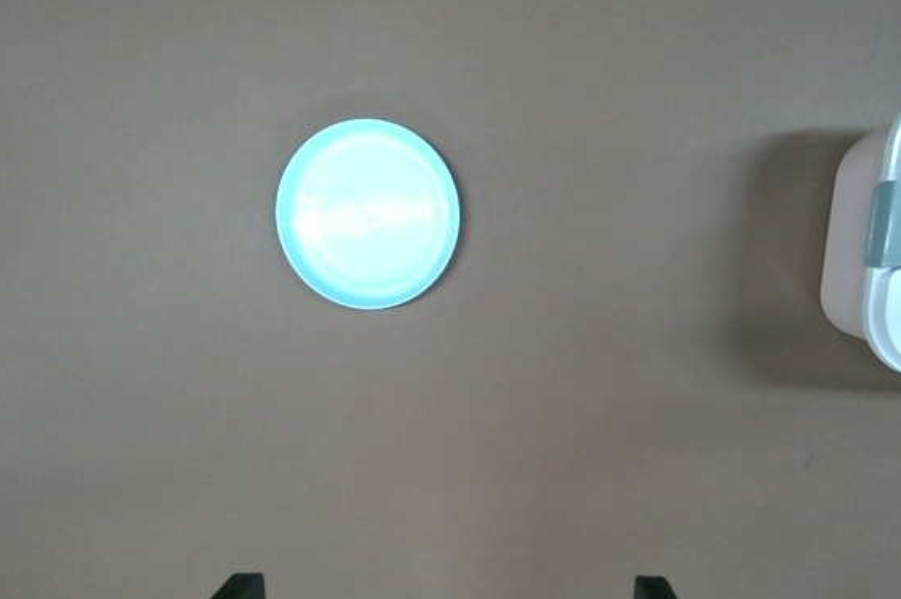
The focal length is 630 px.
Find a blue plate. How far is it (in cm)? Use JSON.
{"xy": [366, 200], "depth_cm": 63.0}
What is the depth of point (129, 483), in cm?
70.6
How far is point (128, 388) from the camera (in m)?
0.685
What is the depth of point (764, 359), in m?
0.652
